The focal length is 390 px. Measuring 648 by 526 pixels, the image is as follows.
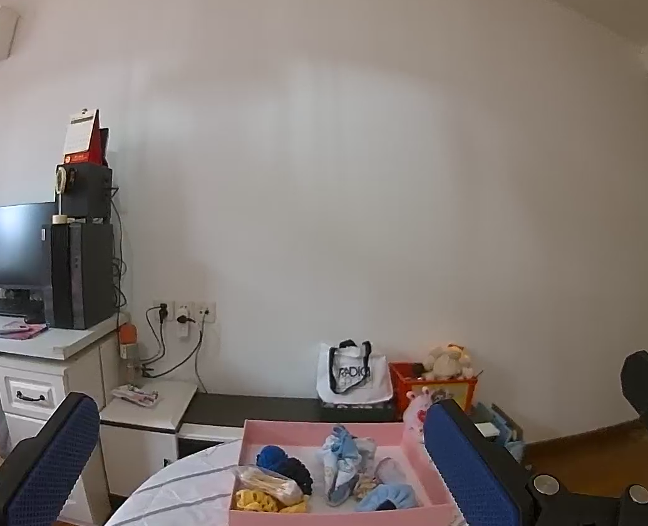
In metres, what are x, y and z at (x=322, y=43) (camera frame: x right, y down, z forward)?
(0.027, -0.957, 1.509)

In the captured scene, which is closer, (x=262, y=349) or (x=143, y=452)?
(x=143, y=452)

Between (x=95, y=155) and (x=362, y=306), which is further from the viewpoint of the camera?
(x=362, y=306)

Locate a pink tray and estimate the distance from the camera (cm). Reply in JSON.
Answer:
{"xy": [337, 525], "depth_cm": 40.3}

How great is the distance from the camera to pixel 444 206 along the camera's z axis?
5.181ft

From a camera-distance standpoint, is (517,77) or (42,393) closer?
(42,393)

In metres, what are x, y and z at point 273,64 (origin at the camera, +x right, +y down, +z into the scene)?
(-0.187, -0.848, 1.497)

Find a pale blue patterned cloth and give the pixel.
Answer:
(343, 461)

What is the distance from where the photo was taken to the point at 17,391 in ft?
2.995

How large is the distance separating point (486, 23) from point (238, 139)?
1376 mm

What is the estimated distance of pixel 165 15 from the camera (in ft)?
4.741

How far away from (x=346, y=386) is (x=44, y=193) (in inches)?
62.71

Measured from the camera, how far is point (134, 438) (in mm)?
1126

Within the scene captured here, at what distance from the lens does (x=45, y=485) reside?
0.059 meters

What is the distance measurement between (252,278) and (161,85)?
938 millimetres

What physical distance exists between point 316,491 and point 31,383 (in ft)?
3.223

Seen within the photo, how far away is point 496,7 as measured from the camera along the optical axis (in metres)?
1.559

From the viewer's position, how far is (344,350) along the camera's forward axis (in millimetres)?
1486

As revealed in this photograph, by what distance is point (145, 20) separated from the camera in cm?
143.8
